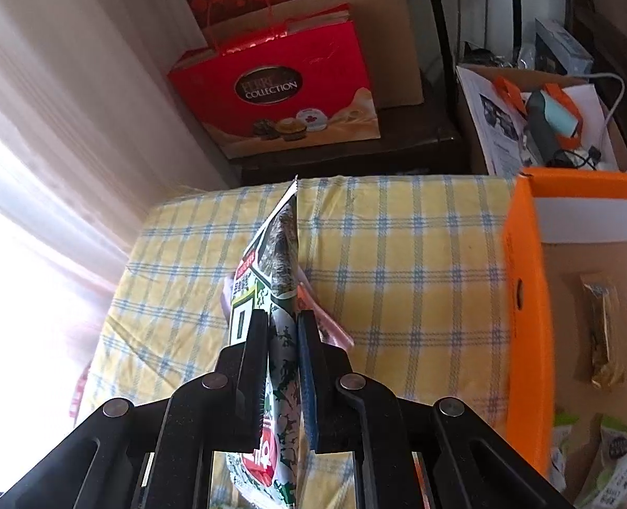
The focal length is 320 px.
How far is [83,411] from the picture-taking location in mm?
251

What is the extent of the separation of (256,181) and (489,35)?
76.8 cm

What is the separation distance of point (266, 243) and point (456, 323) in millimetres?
148

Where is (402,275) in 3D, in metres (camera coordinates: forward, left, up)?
(0.235, -0.067, -0.016)

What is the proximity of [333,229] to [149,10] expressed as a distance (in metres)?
0.50

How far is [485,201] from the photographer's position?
0.789 ft

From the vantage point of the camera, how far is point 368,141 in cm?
56.0

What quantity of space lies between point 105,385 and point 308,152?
505mm

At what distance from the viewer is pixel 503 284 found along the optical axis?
0.21 m

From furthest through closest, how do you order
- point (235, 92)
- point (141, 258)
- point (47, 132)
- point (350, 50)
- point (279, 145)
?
point (279, 145)
point (235, 92)
point (350, 50)
point (141, 258)
point (47, 132)

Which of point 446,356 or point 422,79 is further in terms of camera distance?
point 422,79

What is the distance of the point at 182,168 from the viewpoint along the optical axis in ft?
1.48

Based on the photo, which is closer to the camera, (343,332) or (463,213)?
(343,332)

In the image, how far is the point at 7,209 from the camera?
23.9 cm

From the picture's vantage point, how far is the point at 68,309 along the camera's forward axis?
0.39 metres

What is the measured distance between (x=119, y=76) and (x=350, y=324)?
15.55 inches

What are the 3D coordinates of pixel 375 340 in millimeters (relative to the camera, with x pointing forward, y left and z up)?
(218, -44, -60)

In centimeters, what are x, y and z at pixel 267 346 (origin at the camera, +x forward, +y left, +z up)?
(10.4, 1.5, -3.1)

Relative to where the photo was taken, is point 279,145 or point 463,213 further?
point 279,145

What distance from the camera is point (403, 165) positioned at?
0.55 meters

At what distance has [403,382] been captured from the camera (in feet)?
0.65

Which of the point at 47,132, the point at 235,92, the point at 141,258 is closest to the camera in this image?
the point at 47,132

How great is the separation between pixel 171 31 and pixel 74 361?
0.62 metres
